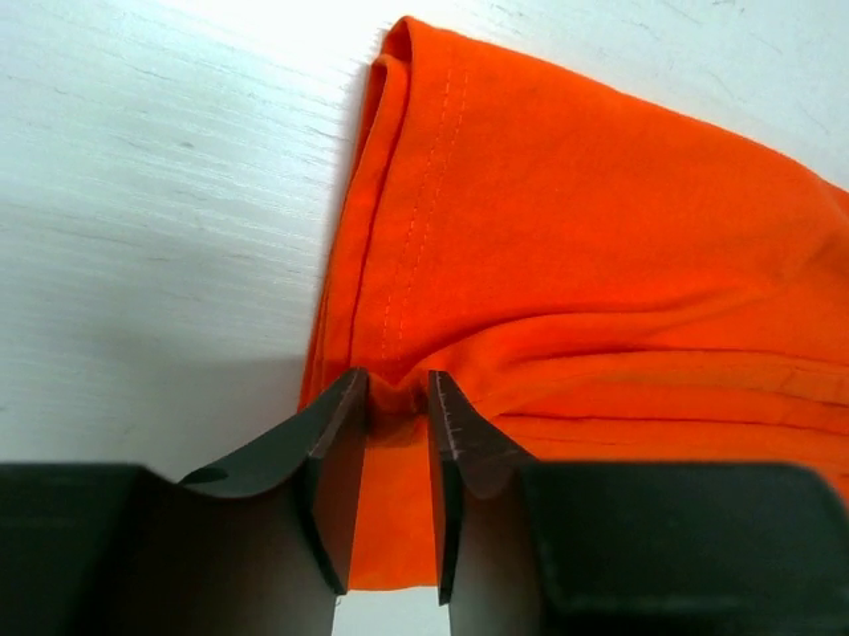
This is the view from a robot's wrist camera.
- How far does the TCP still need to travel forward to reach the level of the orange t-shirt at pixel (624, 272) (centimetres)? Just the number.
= 5.4
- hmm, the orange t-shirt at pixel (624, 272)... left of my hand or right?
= right
